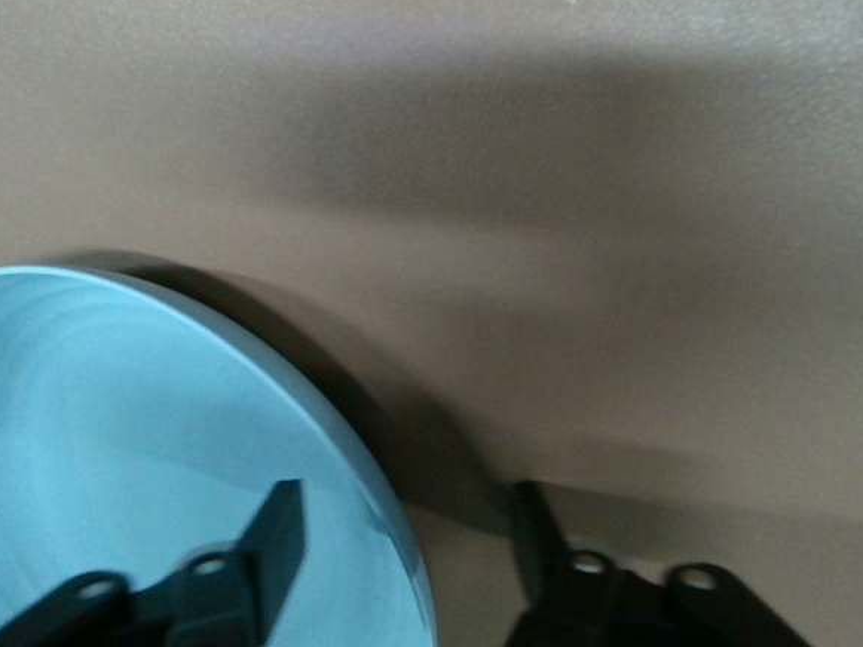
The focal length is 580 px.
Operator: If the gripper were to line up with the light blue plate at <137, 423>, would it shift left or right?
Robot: left
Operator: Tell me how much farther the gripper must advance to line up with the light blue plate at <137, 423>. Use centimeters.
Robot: 3.0
